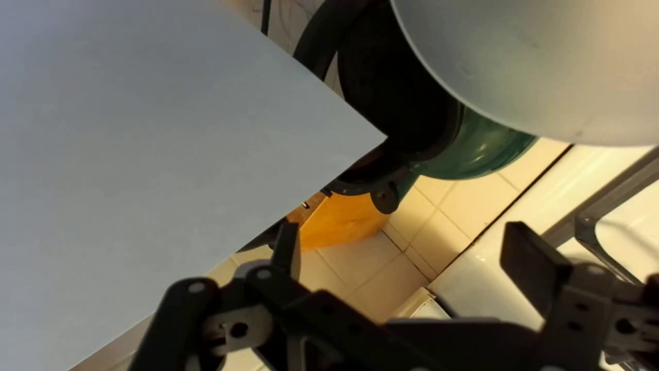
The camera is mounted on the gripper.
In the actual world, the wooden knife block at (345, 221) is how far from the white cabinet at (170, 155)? 26.1 centimetres.
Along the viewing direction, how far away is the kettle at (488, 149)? 29.6 centimetres.
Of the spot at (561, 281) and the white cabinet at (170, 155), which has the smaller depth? The spot at (561, 281).
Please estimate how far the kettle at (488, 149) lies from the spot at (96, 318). 27.7 centimetres.
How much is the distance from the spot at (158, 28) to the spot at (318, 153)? 16.3 centimetres.
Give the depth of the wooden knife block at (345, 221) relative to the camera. 44.4 centimetres.
